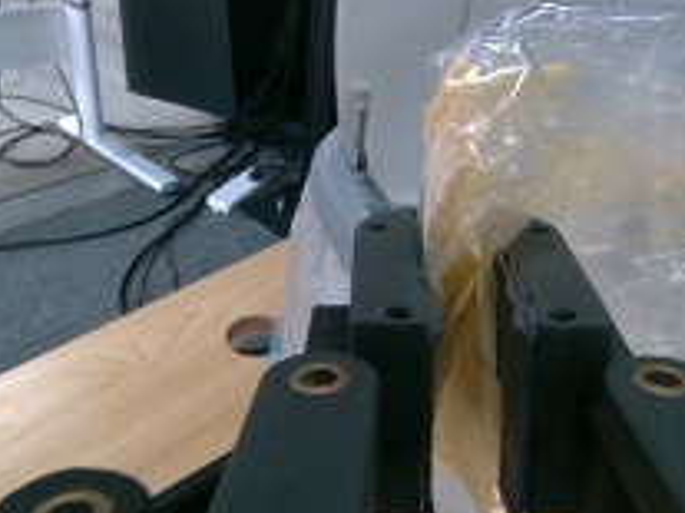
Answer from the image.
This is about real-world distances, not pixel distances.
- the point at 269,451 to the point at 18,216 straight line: 6.0 feet
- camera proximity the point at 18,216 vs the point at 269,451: the point at 269,451
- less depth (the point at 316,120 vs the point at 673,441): the point at 673,441
